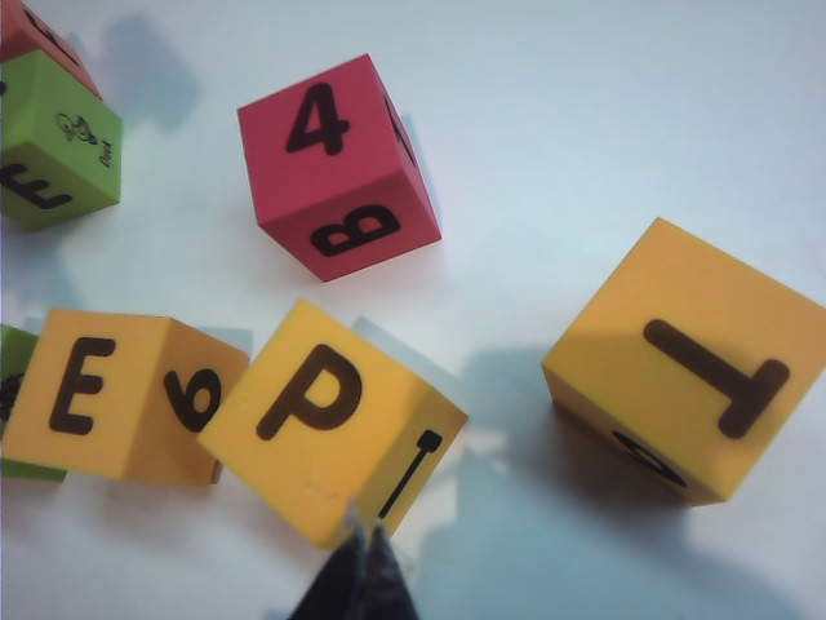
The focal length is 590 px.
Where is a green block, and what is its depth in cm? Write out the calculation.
Position in the image: (61, 132)
Edge pixels: (59, 220), (62, 68)
Apparent size = √((62 - 59)² + (220 - 68)²) = 152 px
Physical size ≈ 6.9 cm
Distance = focal length × physical size / apparent size = 590 × 6.9 / 152 = 26.8 cm
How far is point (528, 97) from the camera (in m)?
0.238
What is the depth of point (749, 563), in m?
0.165
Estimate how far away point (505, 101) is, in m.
0.240
